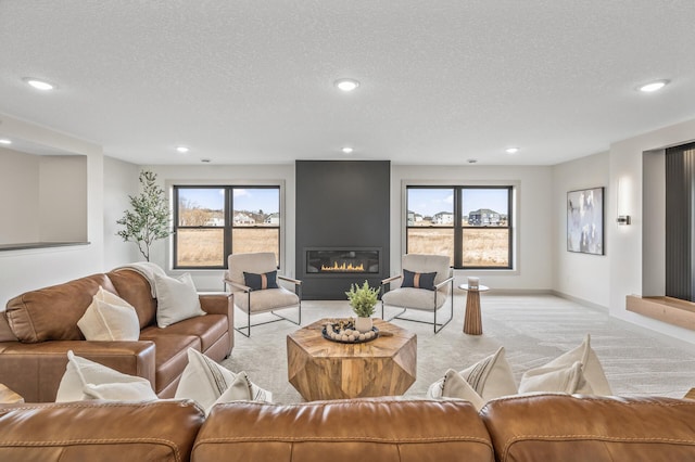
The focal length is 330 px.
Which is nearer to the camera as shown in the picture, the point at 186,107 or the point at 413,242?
the point at 186,107

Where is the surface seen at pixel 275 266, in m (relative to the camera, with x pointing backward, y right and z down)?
(-4.79, -1.05, 0.51)

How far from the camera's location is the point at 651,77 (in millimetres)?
2488

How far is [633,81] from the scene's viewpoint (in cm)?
256

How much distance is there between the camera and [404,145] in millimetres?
4738

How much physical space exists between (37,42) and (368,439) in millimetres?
2849

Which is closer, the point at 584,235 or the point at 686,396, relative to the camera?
the point at 686,396

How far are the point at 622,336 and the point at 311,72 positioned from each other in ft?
15.0

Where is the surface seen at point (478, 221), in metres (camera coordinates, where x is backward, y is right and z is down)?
(-6.52, 2.59, -0.18)

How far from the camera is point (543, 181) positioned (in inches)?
248

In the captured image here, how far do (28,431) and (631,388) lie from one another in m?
3.66

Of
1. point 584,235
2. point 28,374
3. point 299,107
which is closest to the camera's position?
point 28,374

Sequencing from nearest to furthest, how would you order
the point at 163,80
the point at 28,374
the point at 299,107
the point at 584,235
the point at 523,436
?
1. the point at 523,436
2. the point at 28,374
3. the point at 163,80
4. the point at 299,107
5. the point at 584,235

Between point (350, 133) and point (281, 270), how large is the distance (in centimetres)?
327

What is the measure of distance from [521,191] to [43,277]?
7.46 meters

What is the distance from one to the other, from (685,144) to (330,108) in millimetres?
4063

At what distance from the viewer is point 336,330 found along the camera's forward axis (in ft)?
8.68

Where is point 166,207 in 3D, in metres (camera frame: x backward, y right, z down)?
(-6.04, -3.32, -0.43)

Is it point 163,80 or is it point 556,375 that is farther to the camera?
point 163,80

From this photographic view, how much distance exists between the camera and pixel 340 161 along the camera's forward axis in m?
5.77

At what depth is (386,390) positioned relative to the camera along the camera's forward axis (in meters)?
2.23

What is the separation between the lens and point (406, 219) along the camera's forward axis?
6.37 metres

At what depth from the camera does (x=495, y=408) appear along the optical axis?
799mm
